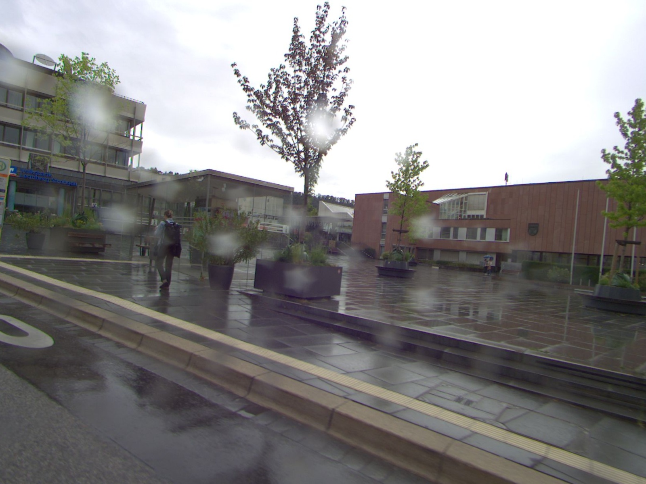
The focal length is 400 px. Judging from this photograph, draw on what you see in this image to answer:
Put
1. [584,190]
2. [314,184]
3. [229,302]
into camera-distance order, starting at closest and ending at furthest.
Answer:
[229,302], [314,184], [584,190]

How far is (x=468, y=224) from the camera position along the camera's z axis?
5575 centimetres

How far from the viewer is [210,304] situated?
773 centimetres

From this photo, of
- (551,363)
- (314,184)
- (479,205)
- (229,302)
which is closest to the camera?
(551,363)

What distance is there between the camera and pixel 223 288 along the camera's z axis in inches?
355

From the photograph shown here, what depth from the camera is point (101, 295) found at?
7.32 m

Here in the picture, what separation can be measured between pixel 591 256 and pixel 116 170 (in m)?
51.8

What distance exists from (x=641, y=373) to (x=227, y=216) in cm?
803

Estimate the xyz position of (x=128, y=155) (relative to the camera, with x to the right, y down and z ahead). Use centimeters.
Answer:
(-2247, -957, 4575)

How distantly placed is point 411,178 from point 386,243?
36052 mm

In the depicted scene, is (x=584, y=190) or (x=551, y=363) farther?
(x=584, y=190)

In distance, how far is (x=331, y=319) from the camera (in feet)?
24.9

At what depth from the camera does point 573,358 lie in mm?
5731

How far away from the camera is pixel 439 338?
6374mm

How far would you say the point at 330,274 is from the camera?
927 cm

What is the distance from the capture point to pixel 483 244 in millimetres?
53984

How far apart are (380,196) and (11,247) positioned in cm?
4916

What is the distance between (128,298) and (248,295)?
2522 millimetres

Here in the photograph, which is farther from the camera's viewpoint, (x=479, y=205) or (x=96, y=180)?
(x=479, y=205)

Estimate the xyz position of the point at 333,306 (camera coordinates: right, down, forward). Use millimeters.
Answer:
(214, 1298, 8249)

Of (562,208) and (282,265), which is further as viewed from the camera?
(562,208)

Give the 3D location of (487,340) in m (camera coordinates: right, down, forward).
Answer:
(2.65, 1.53, 6.43)

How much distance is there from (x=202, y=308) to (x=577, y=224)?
3556 centimetres
